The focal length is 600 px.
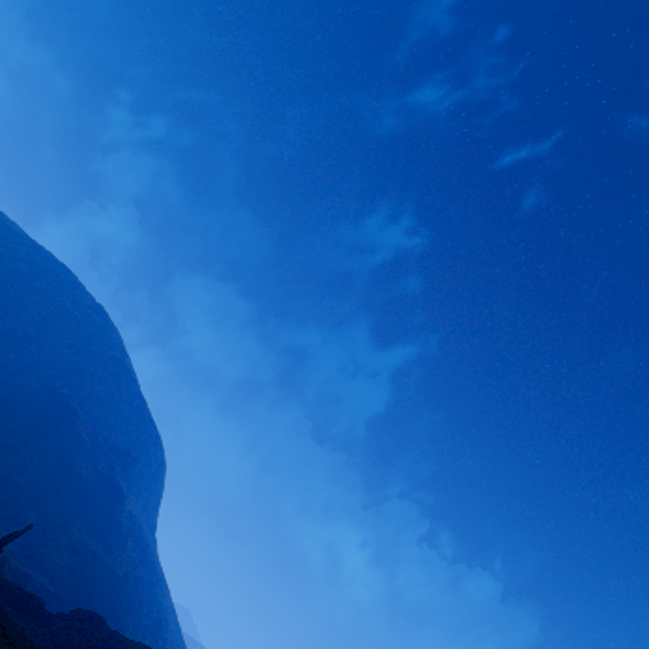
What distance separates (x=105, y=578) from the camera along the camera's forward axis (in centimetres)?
8064

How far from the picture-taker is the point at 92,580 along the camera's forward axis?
7761 cm

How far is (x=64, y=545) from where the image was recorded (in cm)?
7771

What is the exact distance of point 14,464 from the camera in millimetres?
81955

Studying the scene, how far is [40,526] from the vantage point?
77.9 m

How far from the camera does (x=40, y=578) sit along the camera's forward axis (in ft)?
233

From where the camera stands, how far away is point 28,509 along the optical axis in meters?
78.8

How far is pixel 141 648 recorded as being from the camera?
46618 mm
